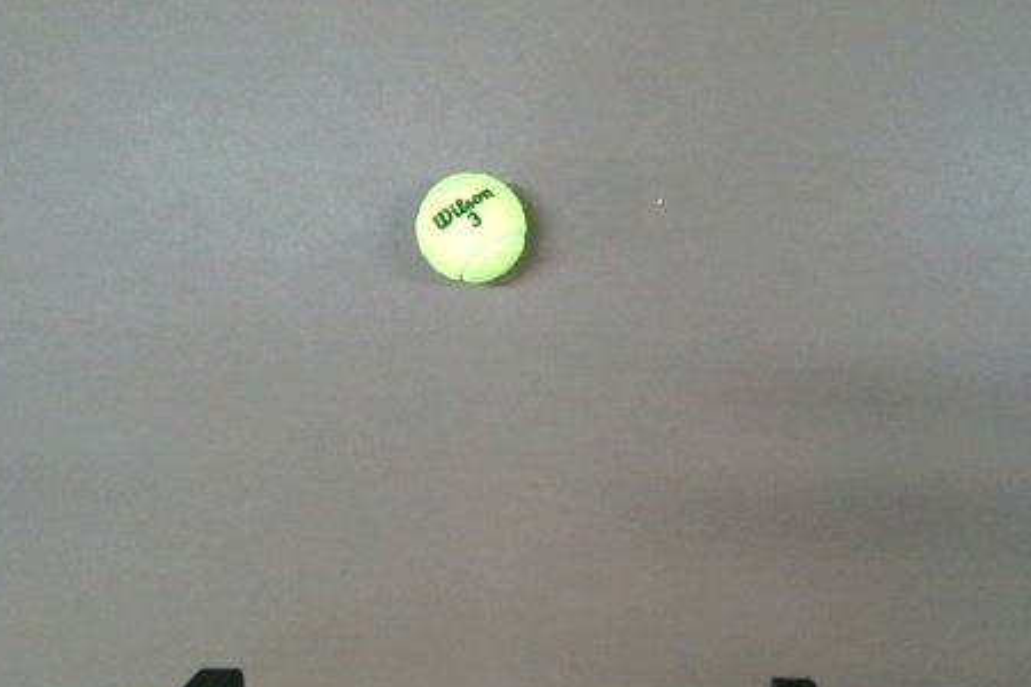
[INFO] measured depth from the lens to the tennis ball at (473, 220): 0.534 m
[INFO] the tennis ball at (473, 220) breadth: 0.066 m
